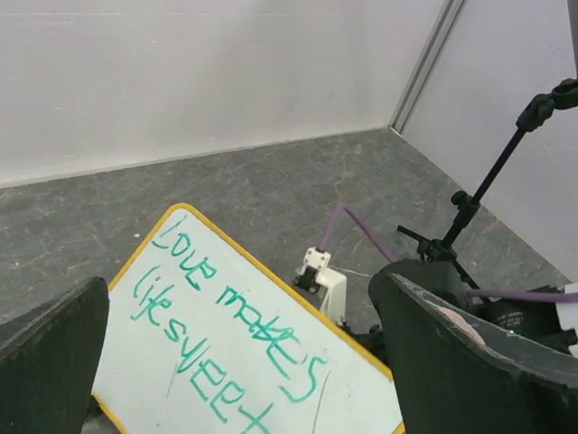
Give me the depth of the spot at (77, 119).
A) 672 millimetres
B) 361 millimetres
A
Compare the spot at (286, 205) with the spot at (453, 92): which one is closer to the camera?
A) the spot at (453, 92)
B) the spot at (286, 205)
B
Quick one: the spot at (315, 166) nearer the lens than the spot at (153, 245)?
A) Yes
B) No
B
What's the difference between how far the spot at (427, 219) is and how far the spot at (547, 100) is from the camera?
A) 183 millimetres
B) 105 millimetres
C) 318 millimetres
C
